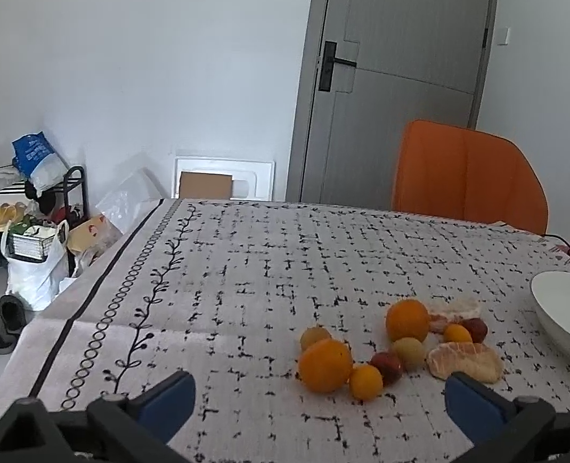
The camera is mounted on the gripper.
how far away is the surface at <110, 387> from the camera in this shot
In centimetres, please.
The surface at <110, 387> sits about 23.9 cm away.
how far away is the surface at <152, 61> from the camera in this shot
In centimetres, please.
The surface at <152, 61> sits about 160.7 cm away.
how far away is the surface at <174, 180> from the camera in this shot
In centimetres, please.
The surface at <174, 180> sits about 178.6 cm away.
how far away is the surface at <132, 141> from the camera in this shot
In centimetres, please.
The surface at <132, 141> sits about 173.4 cm away.
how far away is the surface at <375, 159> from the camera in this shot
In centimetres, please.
The surface at <375, 159> sits about 181.5 cm away.
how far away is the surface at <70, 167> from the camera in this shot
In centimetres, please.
The surface at <70, 167> sits about 174.0 cm away.
